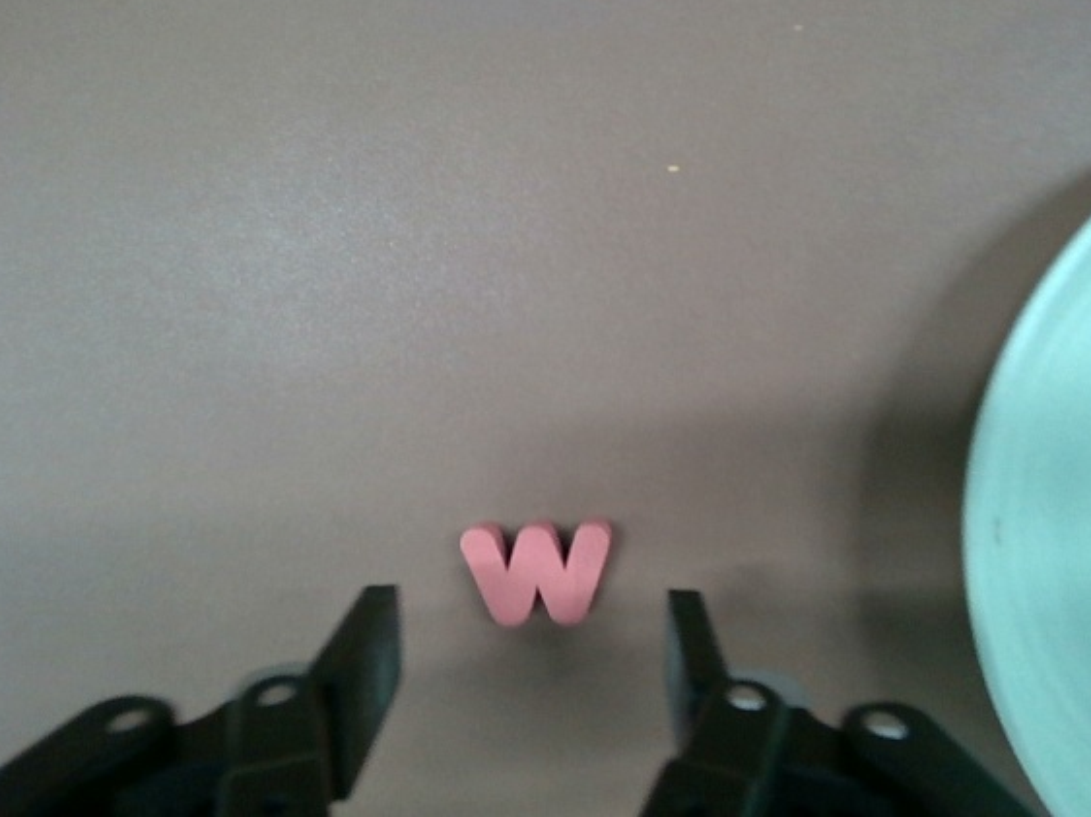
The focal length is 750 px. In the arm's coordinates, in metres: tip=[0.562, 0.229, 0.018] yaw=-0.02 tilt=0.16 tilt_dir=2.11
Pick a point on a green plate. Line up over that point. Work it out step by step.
Green plate: at (1082, 497)
Spot straight below the gripper: (546, 603)
Error right in the image ~ 0.125 m
Error up in the image ~ 0.025 m
Image right, in the arm's axes = (cos(yaw), sin(yaw)) = (cos(-0.02), sin(-0.02)) = (1.000, -0.020)
Image up, in the arm's axes = (-sin(yaw), cos(yaw)) = (0.020, 1.000)
Move = error right * image right + error up * image up = 0.125 * (1.000, -0.020) + 0.025 * (0.020, 1.000) = (0.126, 0.023) m
Target = tip + move = (0.562, 0.229) + (0.126, 0.023) = (0.688, 0.252) m
Distance to move = sqrt(0.126**2 + 0.023**2) = 0.128 m
Already lined up (within 0.02 m)? 0.128 >= 0.02, so no
